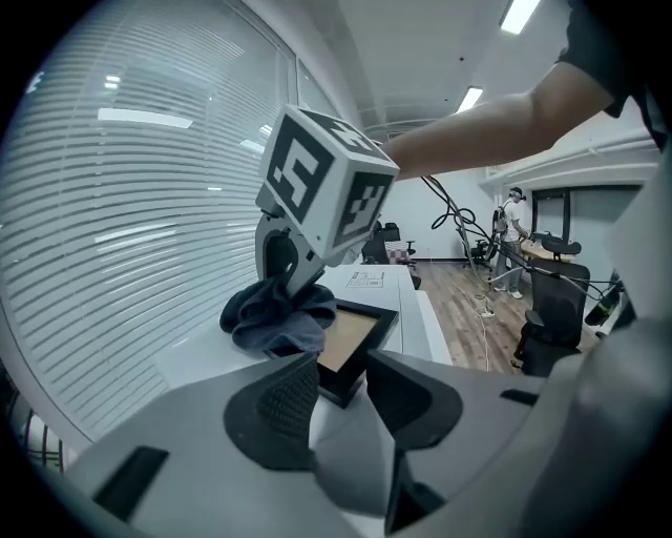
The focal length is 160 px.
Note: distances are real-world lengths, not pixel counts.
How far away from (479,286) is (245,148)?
3.257 m

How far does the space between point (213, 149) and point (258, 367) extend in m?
0.553

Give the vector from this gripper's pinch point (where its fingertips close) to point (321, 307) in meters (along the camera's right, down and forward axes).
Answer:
(-0.027, -0.009, 0.076)

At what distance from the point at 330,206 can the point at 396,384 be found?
9.6cm

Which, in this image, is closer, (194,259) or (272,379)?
(272,379)

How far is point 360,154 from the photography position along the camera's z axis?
0.229 ft

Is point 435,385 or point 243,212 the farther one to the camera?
point 243,212

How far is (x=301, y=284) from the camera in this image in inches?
6.59

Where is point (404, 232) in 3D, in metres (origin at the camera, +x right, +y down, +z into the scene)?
(1.550, -0.869, 3.469)

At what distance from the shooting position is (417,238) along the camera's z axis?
3.436 m

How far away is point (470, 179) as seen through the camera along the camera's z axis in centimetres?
267.7

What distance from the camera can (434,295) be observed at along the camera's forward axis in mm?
2057

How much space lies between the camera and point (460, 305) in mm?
1756

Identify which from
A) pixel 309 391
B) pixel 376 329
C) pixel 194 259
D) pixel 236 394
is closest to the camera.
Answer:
pixel 236 394

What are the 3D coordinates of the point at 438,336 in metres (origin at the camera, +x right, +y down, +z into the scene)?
(0.304, 0.203, 0.414)

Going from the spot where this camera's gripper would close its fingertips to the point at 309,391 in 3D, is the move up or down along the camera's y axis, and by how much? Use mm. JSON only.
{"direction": "down", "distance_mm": 22}

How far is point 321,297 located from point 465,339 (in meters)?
1.725

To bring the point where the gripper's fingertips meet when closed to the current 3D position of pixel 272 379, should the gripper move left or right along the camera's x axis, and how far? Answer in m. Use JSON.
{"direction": "left", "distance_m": 0.038}

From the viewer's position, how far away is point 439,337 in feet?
1.343

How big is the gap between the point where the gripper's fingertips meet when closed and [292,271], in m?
0.096

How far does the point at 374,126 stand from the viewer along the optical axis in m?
2.194

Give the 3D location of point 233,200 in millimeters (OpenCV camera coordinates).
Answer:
(-317, -213, 408)

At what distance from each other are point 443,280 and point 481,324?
128.5 cm

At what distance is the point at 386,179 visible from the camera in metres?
0.094

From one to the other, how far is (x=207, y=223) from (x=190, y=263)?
0.373ft

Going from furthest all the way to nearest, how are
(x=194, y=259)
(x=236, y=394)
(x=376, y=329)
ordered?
1. (x=194, y=259)
2. (x=376, y=329)
3. (x=236, y=394)

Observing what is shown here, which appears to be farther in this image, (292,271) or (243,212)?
(243,212)
